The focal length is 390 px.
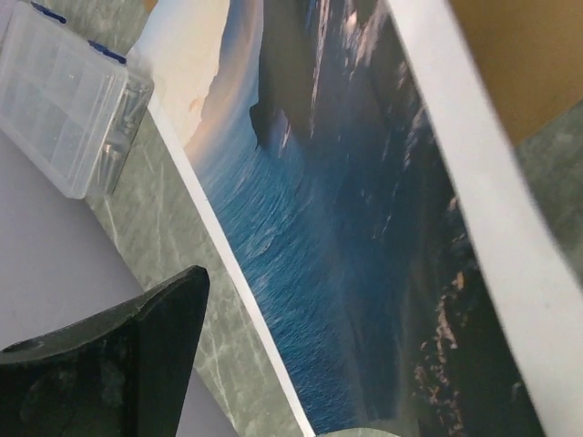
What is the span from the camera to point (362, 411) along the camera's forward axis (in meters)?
0.270

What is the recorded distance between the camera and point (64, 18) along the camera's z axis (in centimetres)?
43.4

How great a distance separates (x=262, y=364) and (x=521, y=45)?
0.286m

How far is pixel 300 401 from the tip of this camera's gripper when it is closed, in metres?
0.194

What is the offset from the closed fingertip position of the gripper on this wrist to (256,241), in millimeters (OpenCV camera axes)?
(-30, 0, 168)

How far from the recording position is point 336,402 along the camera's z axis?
0.922 ft

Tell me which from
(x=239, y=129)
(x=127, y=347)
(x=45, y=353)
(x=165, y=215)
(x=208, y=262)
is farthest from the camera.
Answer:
(x=165, y=215)

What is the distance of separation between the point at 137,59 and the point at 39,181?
0.186m

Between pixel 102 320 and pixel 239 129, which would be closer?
pixel 102 320

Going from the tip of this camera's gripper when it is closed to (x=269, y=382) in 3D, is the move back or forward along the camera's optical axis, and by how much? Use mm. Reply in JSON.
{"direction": "forward", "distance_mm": 165}

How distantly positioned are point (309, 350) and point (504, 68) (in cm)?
22.8

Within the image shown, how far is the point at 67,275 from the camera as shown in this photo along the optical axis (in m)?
0.380

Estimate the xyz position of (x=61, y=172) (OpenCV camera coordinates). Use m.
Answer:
(-0.222, -0.045, 0.390)

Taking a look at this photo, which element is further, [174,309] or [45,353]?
[174,309]

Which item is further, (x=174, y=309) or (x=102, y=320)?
(x=174, y=309)

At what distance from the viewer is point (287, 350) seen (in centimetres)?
30.4

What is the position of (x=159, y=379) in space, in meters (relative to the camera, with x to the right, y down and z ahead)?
(-0.035, 0.043, 0.105)

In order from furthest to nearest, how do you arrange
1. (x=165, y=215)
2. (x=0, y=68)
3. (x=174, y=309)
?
1. (x=0, y=68)
2. (x=165, y=215)
3. (x=174, y=309)

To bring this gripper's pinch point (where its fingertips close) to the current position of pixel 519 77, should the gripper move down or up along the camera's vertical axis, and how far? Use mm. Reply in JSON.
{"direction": "up", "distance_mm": 100}

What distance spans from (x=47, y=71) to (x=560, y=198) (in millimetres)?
465

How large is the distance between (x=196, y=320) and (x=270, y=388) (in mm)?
206

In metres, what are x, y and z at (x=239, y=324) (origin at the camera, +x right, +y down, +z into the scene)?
(-0.043, 0.089, 0.331)

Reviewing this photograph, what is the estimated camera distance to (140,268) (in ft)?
1.299

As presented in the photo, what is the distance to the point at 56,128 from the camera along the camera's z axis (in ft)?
1.301

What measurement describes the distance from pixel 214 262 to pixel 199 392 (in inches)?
4.65

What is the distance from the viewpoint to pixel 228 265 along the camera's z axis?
1.107ft

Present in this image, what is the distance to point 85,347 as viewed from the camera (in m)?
0.072
